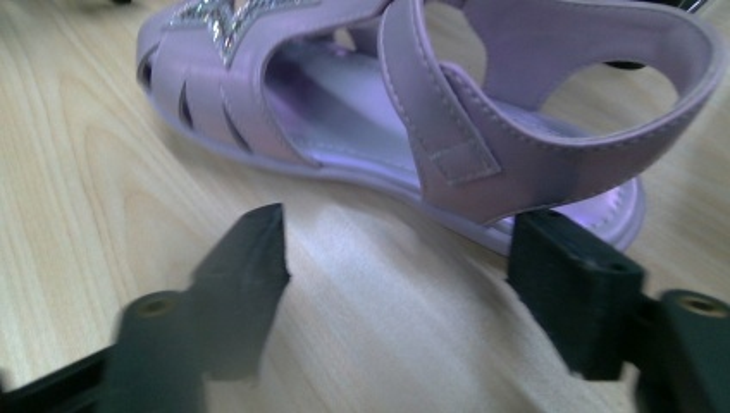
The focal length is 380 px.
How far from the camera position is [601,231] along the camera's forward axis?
9.1 centimetres

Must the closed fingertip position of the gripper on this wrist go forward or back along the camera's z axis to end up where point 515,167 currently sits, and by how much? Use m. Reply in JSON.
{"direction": "back", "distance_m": 0.042}

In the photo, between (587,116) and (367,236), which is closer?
(367,236)

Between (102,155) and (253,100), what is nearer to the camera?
(253,100)

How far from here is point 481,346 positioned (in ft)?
0.352

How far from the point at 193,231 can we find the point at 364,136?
6.8 centimetres

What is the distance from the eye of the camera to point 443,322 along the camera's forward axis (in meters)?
0.111

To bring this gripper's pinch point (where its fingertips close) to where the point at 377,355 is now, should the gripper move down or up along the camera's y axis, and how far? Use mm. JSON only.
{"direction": "down", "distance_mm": 36}

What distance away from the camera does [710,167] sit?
0.135 meters

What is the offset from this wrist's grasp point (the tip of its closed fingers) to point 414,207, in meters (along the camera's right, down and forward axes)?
(0.009, -0.006, 0.019)

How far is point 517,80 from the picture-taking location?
12.5cm

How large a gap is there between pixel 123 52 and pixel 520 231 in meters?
0.200

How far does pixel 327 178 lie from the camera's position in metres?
0.131

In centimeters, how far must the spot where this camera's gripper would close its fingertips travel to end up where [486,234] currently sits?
2.6

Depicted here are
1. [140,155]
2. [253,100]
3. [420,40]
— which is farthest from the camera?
[140,155]

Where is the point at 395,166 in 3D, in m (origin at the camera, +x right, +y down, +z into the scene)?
(0.010, -0.013, 0.123)

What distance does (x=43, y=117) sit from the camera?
16.0cm

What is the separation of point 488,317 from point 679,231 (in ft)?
0.239

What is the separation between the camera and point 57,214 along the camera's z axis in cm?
13.5

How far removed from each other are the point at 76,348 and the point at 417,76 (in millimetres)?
124

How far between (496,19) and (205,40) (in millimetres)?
92

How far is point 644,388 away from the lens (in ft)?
0.208

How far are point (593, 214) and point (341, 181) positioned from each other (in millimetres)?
80

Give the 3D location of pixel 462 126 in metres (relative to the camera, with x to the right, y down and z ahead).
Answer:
(0.018, -0.015, 0.069)

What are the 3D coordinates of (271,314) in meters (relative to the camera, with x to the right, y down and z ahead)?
(-0.021, 0.025, 0.086)

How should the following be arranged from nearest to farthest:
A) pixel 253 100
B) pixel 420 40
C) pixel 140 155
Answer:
pixel 420 40
pixel 253 100
pixel 140 155

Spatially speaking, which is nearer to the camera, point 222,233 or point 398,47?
point 398,47
